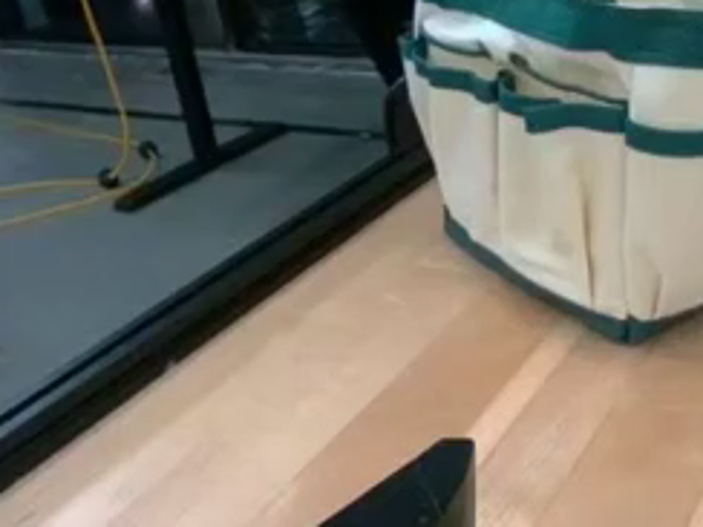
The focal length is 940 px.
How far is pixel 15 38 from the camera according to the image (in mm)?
4233

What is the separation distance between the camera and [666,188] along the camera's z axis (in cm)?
33.7

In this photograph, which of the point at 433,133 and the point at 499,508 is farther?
the point at 433,133

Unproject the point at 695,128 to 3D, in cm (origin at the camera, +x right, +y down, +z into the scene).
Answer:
(12.5, -4.9, 32.4)

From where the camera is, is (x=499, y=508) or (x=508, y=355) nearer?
(x=499, y=508)

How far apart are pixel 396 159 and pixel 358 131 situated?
2.619m

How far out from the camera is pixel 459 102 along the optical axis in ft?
1.342

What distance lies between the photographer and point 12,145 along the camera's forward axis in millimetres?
3468

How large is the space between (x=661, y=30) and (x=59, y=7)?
405.5 centimetres

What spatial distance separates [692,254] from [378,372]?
0.445 ft

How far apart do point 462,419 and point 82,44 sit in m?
4.061

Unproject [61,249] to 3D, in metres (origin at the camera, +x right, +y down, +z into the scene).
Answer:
(-0.733, -0.032, 2.622)

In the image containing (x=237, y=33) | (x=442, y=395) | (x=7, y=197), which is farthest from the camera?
(x=237, y=33)

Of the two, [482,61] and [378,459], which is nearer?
[378,459]

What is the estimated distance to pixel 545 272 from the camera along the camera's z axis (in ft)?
1.308

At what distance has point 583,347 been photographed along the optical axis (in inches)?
14.95

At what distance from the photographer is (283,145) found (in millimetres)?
3150

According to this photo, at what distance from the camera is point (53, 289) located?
241.2 cm

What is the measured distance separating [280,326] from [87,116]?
11.206 ft

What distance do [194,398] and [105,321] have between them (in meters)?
1.891

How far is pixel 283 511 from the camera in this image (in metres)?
0.319

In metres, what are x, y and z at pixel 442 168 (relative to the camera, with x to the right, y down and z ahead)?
(0.044, -0.044, 0.437)

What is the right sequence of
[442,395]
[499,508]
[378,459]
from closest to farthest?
[499,508]
[378,459]
[442,395]
